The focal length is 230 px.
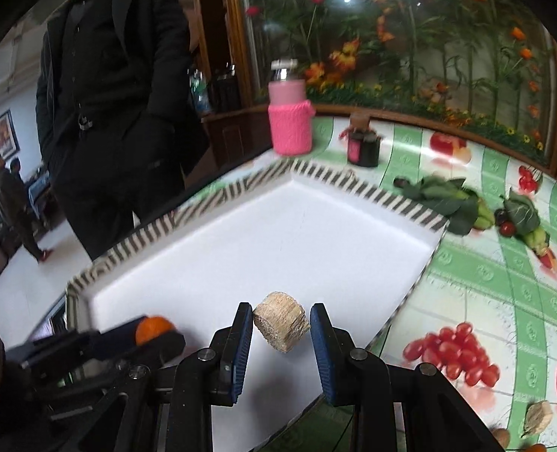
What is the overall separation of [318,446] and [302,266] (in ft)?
0.485

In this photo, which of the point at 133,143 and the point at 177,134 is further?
the point at 177,134

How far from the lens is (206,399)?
0.054 meters

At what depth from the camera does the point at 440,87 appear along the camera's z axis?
2.501ft

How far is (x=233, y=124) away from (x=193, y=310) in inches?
50.61

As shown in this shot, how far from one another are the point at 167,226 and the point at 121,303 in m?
0.097

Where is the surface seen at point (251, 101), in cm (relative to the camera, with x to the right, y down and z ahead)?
(-15.6, -73.3, 120.8)

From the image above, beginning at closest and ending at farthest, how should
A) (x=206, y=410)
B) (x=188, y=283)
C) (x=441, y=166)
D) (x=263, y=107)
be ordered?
(x=206, y=410)
(x=188, y=283)
(x=441, y=166)
(x=263, y=107)

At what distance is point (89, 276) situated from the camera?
0.181m

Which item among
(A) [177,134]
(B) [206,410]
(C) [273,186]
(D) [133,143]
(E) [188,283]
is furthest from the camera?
(A) [177,134]

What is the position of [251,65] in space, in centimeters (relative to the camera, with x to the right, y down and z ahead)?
(-15.4, -93.8, 110.8)

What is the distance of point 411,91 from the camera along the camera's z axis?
85.8 centimetres

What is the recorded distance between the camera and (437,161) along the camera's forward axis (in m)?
0.361

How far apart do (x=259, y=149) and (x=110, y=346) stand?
16.86 inches

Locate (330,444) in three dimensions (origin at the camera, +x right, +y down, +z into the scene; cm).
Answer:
(3.1, 12.7, 8.8)

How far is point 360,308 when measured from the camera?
163 millimetres

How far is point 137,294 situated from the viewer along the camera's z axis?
0.633 ft

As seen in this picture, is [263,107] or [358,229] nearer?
[358,229]

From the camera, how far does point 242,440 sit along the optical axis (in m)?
0.093

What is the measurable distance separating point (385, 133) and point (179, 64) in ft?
1.664

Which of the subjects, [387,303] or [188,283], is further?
[188,283]

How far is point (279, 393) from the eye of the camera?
0.387ft

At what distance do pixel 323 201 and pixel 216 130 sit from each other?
46.96 inches
